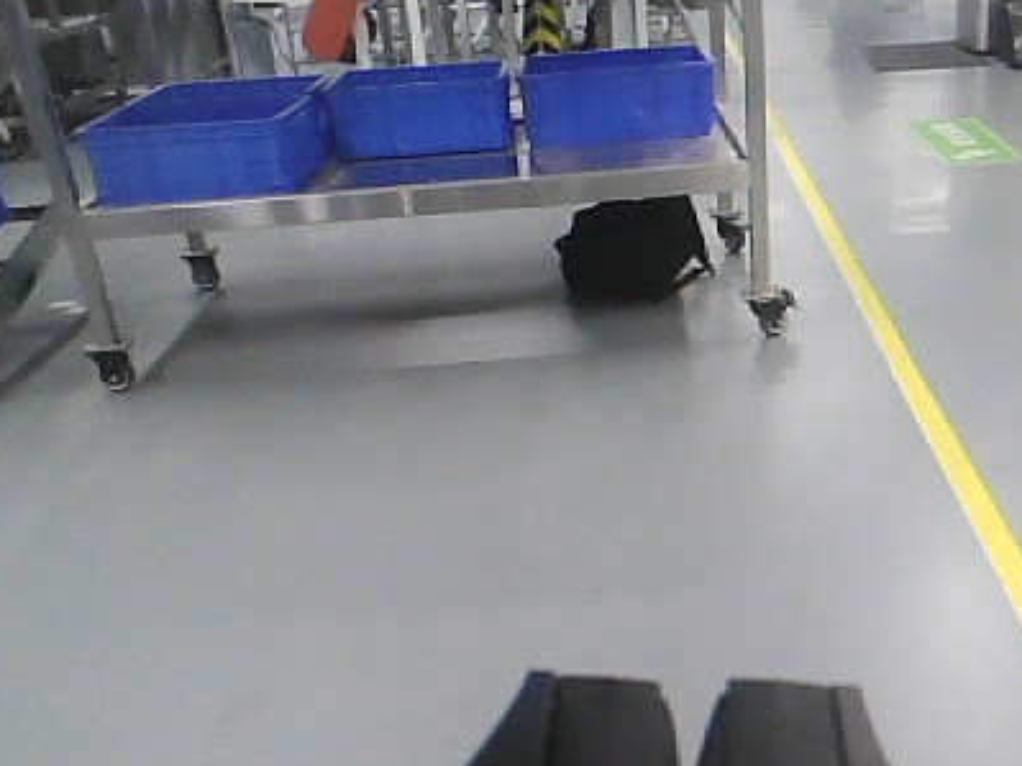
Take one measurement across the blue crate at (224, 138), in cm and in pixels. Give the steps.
Real size ~ 49.1 cm
Endpoints: (89, 149), (326, 131)
Size in the image = sqrt((326 - 89)**2 + (149 - 131)**2) = 238 px
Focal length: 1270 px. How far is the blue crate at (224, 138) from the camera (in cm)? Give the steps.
Depth = focal length * real size / size in the image = 1270 * 49.1 / 238 = 262.0 cm
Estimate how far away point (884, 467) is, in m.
2.18
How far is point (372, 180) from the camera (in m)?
2.69
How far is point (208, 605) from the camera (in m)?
1.91
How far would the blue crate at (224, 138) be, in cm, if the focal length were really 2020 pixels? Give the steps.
Depth = focal length * real size / size in the image = 2020 * 49.1 / 238 = 416.7 cm
